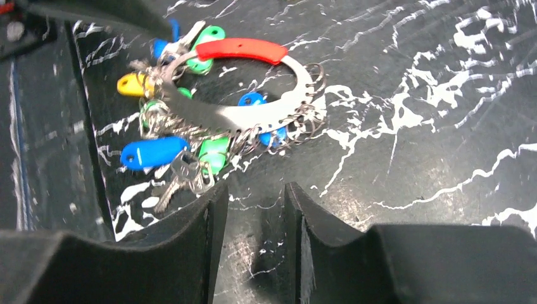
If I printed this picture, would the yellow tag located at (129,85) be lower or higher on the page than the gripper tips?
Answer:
Higher.
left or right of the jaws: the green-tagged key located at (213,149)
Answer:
Left.
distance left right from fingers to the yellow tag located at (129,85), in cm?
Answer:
Left by 11.6 cm.
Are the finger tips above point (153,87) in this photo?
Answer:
No.
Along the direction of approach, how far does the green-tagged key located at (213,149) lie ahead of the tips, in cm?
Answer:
5.8 cm.
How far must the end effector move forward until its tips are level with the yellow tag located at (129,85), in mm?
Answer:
124 mm.
